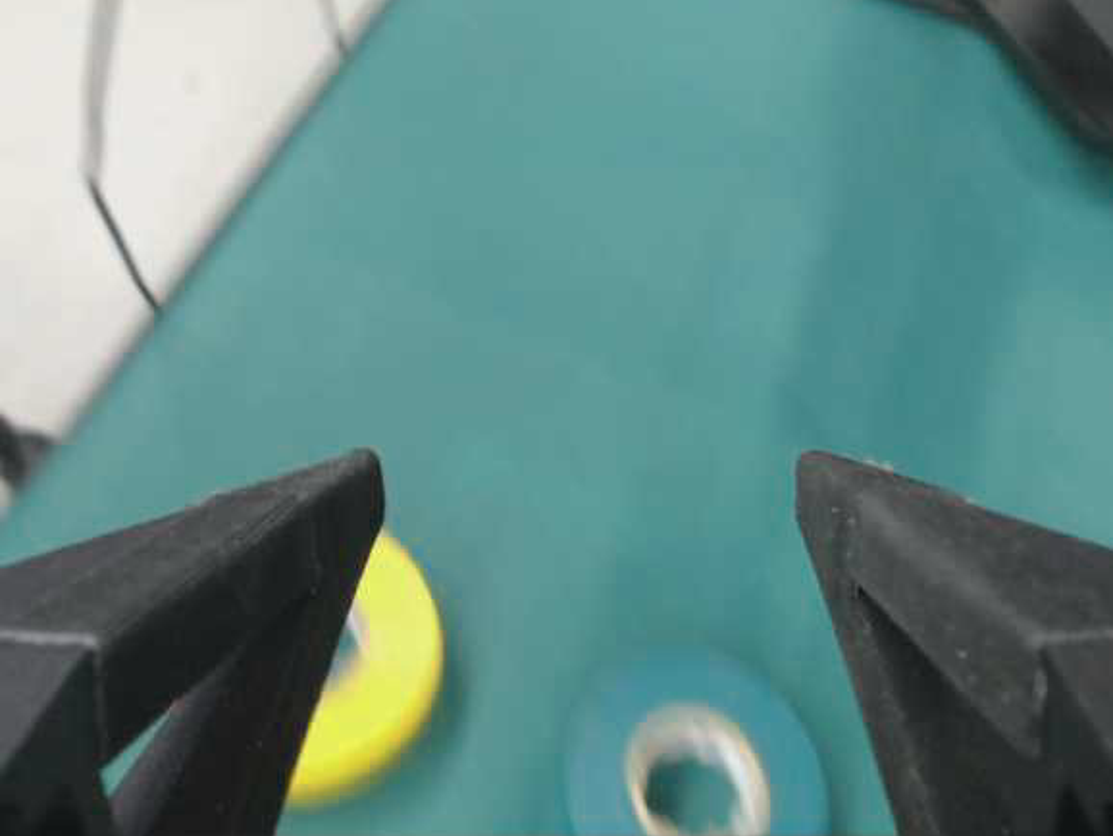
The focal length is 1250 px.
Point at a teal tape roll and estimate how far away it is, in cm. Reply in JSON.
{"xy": [690, 704], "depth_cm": 34.2}
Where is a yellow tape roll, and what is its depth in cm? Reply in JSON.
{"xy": [374, 704], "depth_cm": 32.9}
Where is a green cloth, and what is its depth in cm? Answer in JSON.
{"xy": [626, 230], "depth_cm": 44.6}
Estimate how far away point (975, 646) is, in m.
0.098
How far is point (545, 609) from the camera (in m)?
0.367
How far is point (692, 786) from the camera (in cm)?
34.3
